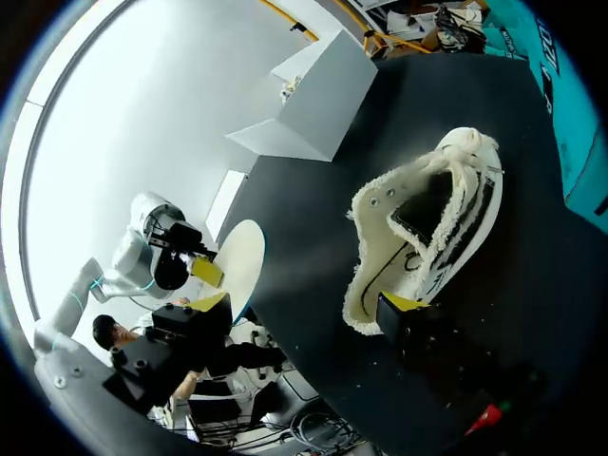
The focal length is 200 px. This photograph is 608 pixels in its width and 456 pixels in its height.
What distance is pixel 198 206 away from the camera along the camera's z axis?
1324 millimetres

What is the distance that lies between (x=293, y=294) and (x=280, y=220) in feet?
0.537

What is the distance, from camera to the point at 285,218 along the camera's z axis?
1.364 feet

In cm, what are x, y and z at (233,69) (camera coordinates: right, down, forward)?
(-55.4, -120.2, 111.4)

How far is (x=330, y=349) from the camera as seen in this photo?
0.795 ft

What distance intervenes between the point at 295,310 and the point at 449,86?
475mm

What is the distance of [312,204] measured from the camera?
370mm

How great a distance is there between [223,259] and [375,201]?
180mm

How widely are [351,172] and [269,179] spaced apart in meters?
0.272

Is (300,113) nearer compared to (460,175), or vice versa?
(460,175)

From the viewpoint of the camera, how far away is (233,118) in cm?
127.6

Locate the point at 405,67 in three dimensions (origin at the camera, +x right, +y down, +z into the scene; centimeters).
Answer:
(22.1, -35.0, 29.6)

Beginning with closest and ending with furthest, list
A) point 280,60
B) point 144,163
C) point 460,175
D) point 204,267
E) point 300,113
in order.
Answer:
point 460,175
point 204,267
point 300,113
point 144,163
point 280,60

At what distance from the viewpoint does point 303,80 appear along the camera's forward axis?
0.901ft

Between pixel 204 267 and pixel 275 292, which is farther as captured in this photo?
pixel 275 292

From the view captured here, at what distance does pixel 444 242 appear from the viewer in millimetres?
108

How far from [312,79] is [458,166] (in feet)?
0.936

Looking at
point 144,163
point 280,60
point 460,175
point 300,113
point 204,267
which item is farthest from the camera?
point 280,60

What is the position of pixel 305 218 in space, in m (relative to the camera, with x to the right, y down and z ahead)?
(0.000, -0.013, 0.368)

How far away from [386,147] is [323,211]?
0.152 m

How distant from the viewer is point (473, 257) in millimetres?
155

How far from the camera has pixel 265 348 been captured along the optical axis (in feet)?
3.312

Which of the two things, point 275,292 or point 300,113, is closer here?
point 300,113
